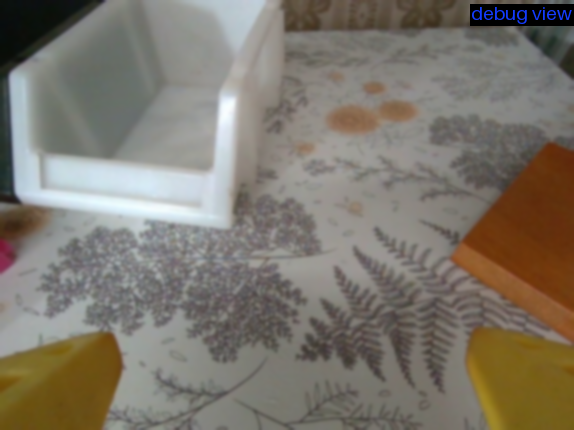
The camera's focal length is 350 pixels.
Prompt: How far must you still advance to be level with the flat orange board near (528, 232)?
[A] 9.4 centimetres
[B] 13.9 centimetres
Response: [A]

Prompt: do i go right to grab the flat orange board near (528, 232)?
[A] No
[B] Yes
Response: [B]

